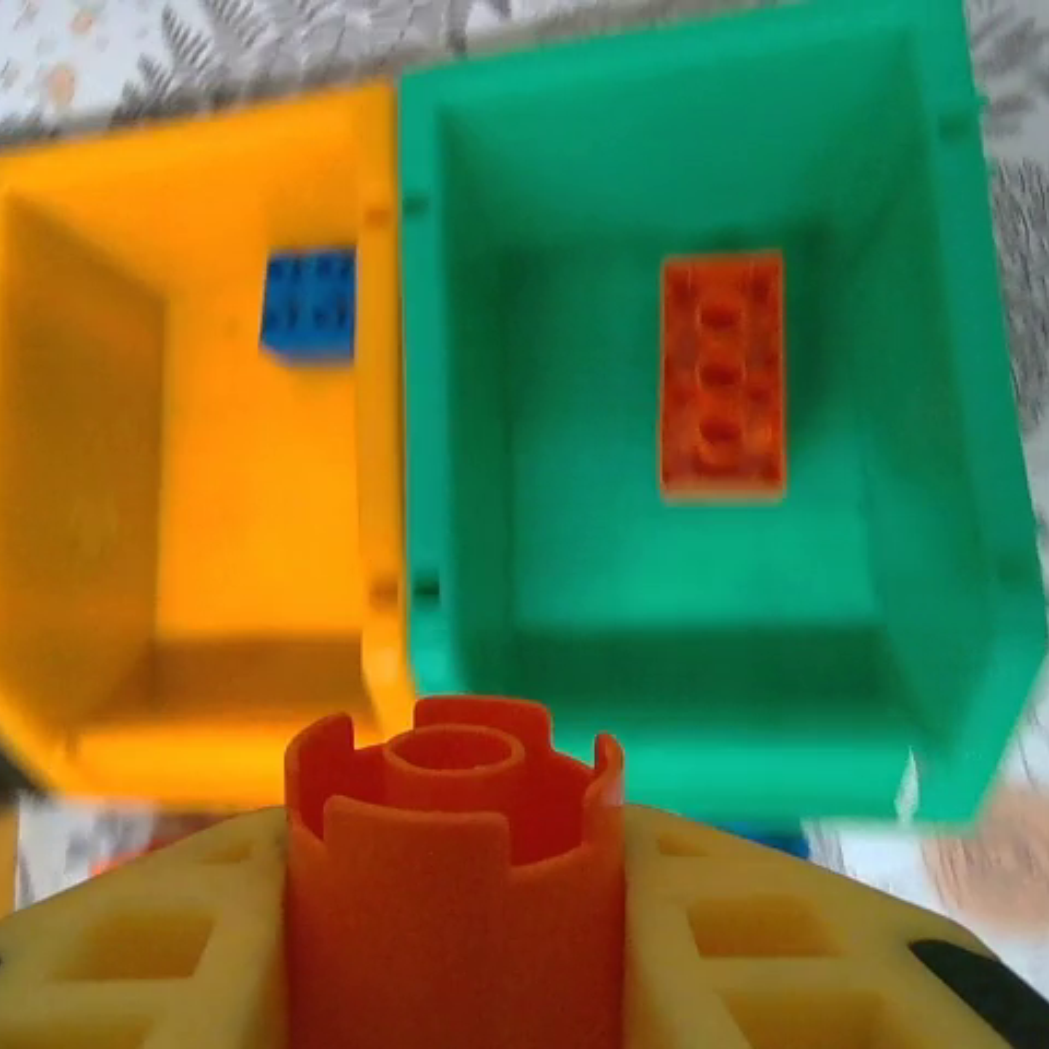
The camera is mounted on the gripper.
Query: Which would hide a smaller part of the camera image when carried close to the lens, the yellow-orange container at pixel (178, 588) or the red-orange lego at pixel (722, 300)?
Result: The red-orange lego.
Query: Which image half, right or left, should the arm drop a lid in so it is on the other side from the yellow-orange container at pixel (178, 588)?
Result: Right.
